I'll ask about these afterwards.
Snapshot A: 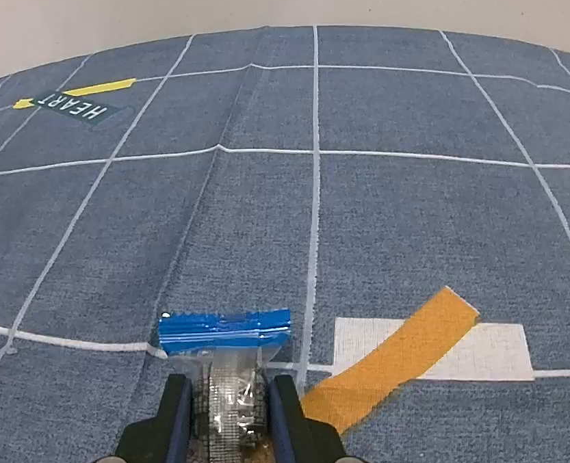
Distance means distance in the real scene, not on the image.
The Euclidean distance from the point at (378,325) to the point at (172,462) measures 3.6 inches.
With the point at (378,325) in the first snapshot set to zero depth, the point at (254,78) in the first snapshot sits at 6.3 inches.
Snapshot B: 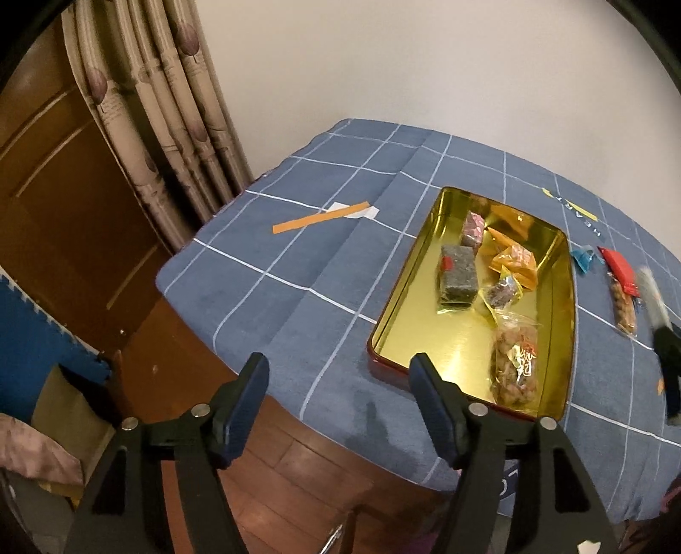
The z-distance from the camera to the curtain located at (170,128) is 23.6 inches.
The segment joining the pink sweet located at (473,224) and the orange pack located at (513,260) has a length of 2.5 inches.
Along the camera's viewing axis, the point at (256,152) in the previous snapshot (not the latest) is 9.0 inches out.
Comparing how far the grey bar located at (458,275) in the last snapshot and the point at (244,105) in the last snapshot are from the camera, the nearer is the grey bar located at (458,275) in the last snapshot.
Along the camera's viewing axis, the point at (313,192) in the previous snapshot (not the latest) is 7.9 inches out.
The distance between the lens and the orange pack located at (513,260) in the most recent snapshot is 9.4 inches.
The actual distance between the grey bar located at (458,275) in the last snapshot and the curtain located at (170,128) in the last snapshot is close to 35.8 inches.
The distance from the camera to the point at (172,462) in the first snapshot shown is 2.9 inches.
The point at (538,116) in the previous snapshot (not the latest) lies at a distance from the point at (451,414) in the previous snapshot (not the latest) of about 9.2 inches.
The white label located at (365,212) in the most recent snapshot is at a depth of 13.4 inches.
